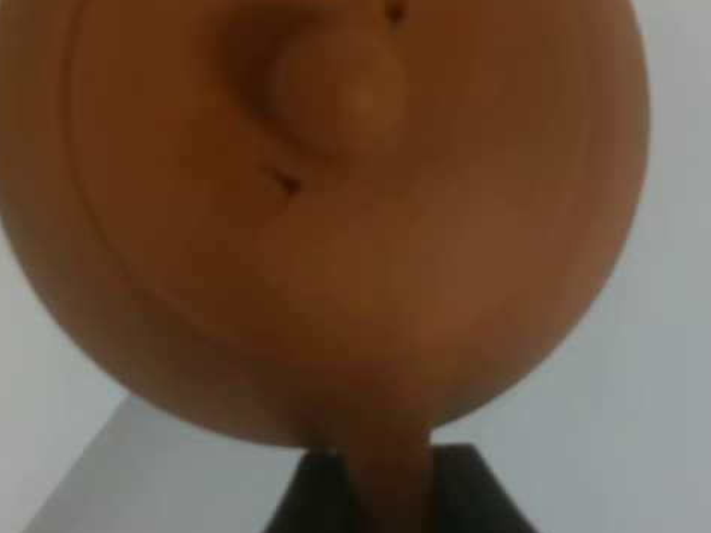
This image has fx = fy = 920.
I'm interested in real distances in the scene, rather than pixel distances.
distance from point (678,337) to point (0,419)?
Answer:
0.312 metres
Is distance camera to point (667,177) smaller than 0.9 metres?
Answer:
yes
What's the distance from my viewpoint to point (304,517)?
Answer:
0.097 metres
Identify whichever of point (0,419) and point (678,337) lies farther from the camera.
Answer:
point (678,337)
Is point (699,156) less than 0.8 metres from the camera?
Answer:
yes
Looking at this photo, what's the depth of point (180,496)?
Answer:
0.474 metres
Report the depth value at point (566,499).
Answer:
0.474 metres
